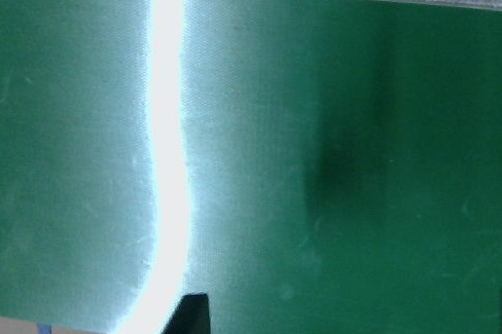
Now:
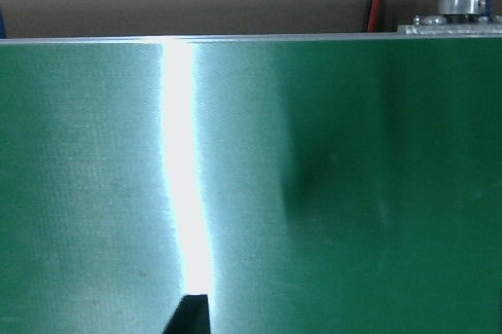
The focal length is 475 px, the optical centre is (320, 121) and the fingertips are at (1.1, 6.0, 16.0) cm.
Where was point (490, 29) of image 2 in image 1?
[464, 0]
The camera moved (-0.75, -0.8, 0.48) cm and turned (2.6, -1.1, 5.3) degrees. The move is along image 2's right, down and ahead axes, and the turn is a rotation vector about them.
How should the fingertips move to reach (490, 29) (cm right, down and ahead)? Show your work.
In image 1: (464, 0)
Lens distortion: small
Without the rotation = (464, 0) rotated by (-2.6, 1.1, -5.3) degrees = (462, 9)
Shift in x = 462 − 490 = -28 px
Pixels from centre = 462 − 320 = 142 px
Depth = (focal length × move right − pixels from centre × move ahead) / shift = (475 × (-0.75) − 142 × 0.48) / (-28) = (-356.25 − 68.16) / (-28) = -424.41 / (-28) = 15.2 cm
Right of the camera = (x − centre x) × depth / focal length = (490 − 320) × 15.2 / 475 = 5.4 cm
Down from the camera = (y − centre y) × depth / focal length = (29 − 121) × 15.2 / 475 = -2.9 cm
From the fingertips = (right, down, depth) − fingertips = (5.4, -2.9, 15.2) − (1.1, 6.0, 16.0) = (4.3, -8.9, -0.8) cm
Between the fingers? no
